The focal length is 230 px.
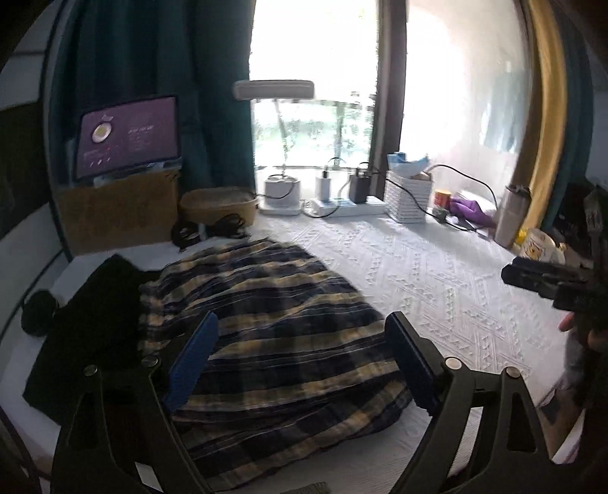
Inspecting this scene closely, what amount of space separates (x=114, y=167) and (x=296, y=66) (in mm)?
501

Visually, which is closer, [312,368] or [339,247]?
[312,368]

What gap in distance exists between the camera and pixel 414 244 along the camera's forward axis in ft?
1.52

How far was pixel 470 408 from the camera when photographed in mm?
43

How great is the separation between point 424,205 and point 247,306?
1.679 feet

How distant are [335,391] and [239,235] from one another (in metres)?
0.35

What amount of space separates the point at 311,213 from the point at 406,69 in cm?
52.1

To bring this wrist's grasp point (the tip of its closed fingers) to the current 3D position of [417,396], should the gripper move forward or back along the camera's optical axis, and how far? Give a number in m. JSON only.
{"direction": "back", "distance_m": 0.063}

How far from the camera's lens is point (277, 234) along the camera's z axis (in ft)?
1.54

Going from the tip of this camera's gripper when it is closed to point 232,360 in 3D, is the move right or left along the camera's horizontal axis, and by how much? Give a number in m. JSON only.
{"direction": "left", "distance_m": 0.052}

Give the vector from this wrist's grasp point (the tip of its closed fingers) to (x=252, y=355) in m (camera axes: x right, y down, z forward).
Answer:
(-0.038, 0.049, 0.039)

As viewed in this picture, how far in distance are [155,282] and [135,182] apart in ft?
0.79

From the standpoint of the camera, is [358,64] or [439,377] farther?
[358,64]

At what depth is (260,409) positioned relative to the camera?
5.65 inches

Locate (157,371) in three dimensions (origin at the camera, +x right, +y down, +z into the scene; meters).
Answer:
(-0.049, 0.042, 0.061)

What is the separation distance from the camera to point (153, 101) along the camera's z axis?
36.6 centimetres

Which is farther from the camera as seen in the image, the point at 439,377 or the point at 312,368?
the point at 312,368

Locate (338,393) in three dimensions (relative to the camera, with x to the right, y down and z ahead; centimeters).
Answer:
(3.2, 11.9, 16.6)

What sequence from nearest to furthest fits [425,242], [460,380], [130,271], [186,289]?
[460,380] → [186,289] → [130,271] → [425,242]

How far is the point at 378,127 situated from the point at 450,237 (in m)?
0.36

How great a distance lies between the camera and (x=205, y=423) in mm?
130

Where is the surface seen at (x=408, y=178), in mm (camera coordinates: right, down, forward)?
(261, -172, 502)

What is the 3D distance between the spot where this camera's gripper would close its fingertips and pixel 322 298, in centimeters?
10.6

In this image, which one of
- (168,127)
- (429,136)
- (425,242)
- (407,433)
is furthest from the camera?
(429,136)

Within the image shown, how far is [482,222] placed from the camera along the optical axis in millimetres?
517

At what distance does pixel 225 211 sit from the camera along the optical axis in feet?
1.45

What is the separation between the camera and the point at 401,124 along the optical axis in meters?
0.55
